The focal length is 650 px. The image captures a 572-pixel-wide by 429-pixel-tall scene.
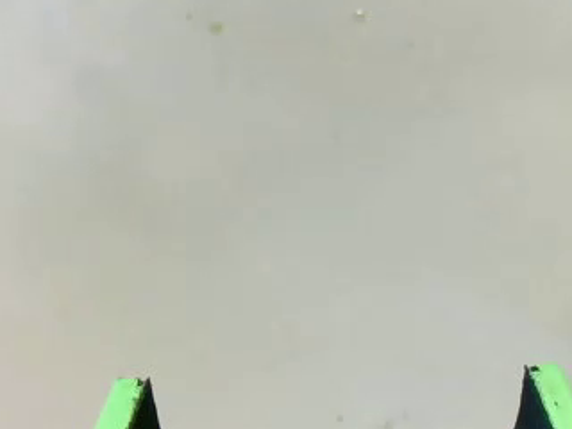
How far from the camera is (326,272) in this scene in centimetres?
38.2

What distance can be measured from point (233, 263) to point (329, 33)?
0.657 feet

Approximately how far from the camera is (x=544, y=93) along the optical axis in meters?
0.400

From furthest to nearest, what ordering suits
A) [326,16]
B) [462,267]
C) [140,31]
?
[140,31] → [326,16] → [462,267]

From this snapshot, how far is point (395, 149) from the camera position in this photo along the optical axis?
0.413 m

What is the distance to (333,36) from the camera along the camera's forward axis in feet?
1.587

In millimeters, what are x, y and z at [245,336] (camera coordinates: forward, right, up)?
(377, -24, -72)

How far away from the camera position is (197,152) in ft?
1.524

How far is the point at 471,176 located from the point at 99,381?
26.4 cm

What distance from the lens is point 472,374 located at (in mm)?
324

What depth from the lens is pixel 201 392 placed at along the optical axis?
0.366 m

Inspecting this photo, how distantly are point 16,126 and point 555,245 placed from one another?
457mm

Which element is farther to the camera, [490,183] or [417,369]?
[490,183]

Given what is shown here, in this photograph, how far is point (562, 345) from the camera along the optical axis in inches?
12.42

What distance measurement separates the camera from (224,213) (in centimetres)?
42.7

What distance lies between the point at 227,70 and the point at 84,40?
179mm

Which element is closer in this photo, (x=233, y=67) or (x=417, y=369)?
(x=417, y=369)

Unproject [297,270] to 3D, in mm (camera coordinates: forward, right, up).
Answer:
(389, 7, -34)

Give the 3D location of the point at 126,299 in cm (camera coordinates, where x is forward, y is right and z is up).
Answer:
(41.7, -10.5, -5.6)

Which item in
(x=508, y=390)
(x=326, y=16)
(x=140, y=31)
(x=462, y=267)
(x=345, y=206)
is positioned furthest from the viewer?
(x=140, y=31)

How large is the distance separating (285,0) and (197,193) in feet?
0.628

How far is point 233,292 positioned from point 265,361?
2.04 inches
